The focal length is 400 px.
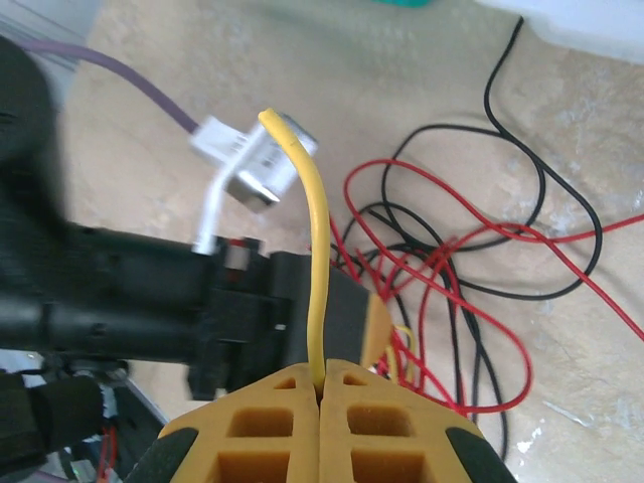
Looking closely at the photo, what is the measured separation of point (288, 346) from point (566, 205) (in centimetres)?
19.2

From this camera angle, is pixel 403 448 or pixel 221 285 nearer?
pixel 403 448

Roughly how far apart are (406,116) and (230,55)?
185 mm

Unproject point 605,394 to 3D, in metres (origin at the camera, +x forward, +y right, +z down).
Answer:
(0.226, 0.164, 0.090)

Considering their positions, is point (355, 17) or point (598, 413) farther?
point (355, 17)

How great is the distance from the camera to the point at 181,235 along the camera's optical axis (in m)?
0.381

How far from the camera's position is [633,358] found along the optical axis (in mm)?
221

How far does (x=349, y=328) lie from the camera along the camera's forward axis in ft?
0.560

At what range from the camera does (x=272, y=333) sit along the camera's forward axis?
16.4 cm

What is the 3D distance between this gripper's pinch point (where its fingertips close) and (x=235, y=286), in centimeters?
7.5

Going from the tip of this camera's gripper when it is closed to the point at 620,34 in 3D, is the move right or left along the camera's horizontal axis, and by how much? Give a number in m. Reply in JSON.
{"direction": "right", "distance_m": 0.113}

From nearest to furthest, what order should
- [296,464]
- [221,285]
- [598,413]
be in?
[296,464] → [221,285] → [598,413]

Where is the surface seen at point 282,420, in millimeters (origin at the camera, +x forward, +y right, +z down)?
(73, -7, 33)

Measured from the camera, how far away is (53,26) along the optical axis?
495 mm

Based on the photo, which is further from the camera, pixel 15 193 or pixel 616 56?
pixel 616 56

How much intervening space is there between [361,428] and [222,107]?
34.9cm

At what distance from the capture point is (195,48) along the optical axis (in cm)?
38.9

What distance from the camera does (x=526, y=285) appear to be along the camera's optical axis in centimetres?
24.7

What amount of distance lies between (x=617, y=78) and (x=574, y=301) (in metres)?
0.134

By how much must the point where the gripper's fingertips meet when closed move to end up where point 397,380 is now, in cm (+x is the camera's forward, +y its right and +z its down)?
(16.6, 5.1, 5.9)

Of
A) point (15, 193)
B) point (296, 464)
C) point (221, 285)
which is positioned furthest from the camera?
point (221, 285)

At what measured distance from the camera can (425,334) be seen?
0.273 m

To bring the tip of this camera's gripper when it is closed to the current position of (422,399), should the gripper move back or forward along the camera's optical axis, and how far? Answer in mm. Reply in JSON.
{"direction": "back", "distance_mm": 20}

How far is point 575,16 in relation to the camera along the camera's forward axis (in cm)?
15.5

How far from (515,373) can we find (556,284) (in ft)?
0.201

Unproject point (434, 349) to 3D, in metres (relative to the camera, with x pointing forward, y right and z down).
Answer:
(0.270, 0.078, 0.075)

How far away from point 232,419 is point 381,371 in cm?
21.9
